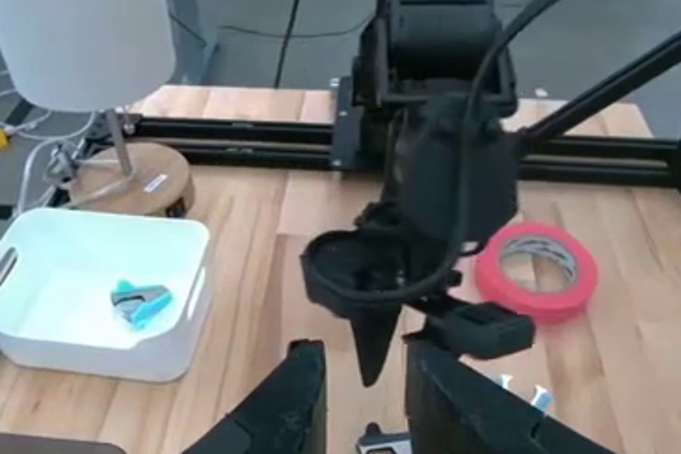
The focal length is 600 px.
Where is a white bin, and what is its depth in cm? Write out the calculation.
Pixel: (67, 252)
Edges: (79, 371), (93, 213)
Apparent size = √((93 − 79)² + (371 − 213)²) = 159 px
Actual size ≈ 15.4 cm
Distance = focal length × actual size / apparent size = 600 × 15.4 / 159 = 58.1 cm
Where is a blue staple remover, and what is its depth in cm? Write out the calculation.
Pixel: (142, 300)
Edges: (122, 281), (155, 314)
Apparent size = √((155 − 122)² + (314 − 281)²) = 47 px
Actual size ≈ 4.8 cm
Distance = focal length × actual size / apparent size = 600 × 4.8 / 47 = 61.3 cm
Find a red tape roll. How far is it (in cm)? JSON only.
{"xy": [525, 237], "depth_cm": 64.3}
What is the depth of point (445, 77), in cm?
36.8
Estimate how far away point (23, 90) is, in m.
0.558
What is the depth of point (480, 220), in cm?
31.4
